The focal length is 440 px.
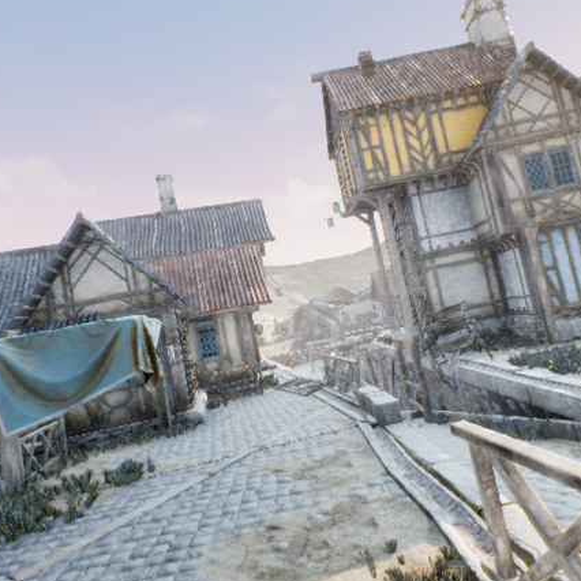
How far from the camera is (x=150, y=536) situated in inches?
222

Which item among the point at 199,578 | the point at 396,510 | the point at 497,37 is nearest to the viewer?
the point at 199,578

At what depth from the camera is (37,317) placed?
12449 millimetres

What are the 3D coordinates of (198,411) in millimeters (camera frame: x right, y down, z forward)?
(-2640, 3442, 12483)

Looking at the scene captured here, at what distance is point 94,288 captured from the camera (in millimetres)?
12799

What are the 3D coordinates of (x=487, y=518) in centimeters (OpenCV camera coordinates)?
(136, 157, 305)

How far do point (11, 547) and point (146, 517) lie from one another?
6.22ft

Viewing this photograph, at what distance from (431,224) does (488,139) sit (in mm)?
3656

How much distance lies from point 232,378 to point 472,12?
18.9 meters

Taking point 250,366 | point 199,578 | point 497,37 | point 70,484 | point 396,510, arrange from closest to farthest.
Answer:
point 199,578
point 396,510
point 70,484
point 250,366
point 497,37

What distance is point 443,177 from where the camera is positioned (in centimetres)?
1758

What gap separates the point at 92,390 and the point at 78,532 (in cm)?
316

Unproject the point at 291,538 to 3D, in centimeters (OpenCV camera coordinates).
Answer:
(0, 276, 492)

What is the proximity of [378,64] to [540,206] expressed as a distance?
9.64 metres

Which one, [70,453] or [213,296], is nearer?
[70,453]

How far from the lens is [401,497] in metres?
5.42

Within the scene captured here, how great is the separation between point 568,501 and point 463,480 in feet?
4.29

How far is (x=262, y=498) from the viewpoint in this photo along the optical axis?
6.21 meters

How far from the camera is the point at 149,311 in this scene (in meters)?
12.9

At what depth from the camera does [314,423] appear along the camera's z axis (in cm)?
995

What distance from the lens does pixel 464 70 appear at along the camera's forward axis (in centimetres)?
1800

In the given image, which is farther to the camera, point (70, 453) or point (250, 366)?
point (250, 366)

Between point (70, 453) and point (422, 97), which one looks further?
point (422, 97)
